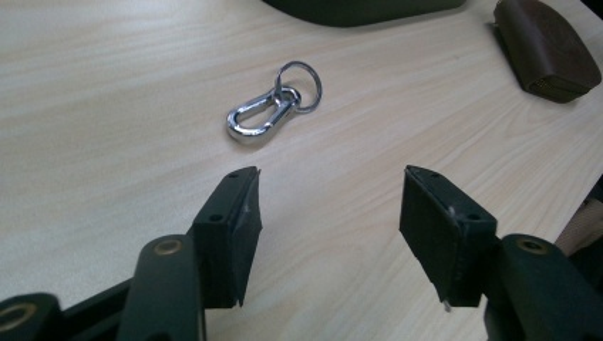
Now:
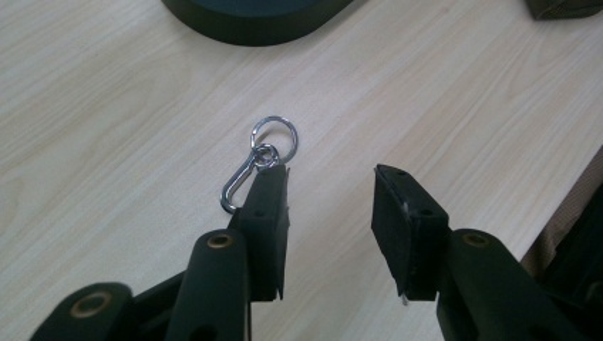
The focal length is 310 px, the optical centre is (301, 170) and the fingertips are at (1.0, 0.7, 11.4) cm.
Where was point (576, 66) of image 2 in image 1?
[557, 132]
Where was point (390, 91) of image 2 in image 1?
[408, 94]
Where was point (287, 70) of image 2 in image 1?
[320, 44]
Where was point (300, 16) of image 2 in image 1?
[338, 7]
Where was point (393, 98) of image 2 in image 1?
[411, 100]
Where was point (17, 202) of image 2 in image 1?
out of view
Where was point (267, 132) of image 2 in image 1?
[291, 81]
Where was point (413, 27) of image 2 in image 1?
[431, 58]
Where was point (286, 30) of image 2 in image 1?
[323, 12]
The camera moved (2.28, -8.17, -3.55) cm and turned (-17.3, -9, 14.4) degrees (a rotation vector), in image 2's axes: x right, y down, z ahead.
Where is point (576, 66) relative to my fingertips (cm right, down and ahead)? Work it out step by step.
Same point in image 1: (557, 132)
Lens distortion: small
Without the rotation = (557, 132) rotated by (17.3, 9, -14.4) degrees = (660, -80)
Disparity in y = -80 - 66 = -146 px
Pixels from centre = -80 - 170 = -250 px
Depth = (focal length * move down - pixels from centre * move ahead) / disparity = (310 * (-8.17) - (-250) * (-3.55)) / (-146) = (-2532.7 - 887.5) / (-146) = -3420.2 / (-146) = 23.4 cm
Right of the camera ~ 21.0 cm
Down from the camera ~ -8.0 cm
Offset = (right, down, depth) - fingertips = (21.0, -8.0, 23.4) - (1.0, 0.7, 11.4) = (20.0, -8.7, 12.0) cm
Between the fingers? no
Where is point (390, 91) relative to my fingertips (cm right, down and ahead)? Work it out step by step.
Same point in image 1: (408, 94)
Lens distortion: small
Without the rotation = (408, 94) rotated by (17.3, 9, -14.4) degrees = (446, -65)
Disparity in y = -65 - 91 = -156 px
Pixels from centre = -65 - 170 = -235 px
Depth = (focal length * move down - pixels from centre * move ahead) / disparity = (310 * (-8.17) - (-235) * (-3.55)) / (-156) = (-2532.7 - 834.25) / (-156) = -3366.95 / (-156) = 21.6 cm
Right of the camera = (x - centre x) * depth / focal length = (390 - 301) * 21.6 / 310 = 6.2 cm
Down from the camera = (y - centre y) * depth / focal length = (91 - 170) * 21.6 / 310 = -5.5 cm
Offset = (right, down, depth) - fingertips = (6.2, -5.5, 21.6) - (1.0, 0.7, 11.4) = (5.2, -6.2, 10.2) cm
Between the fingers? no
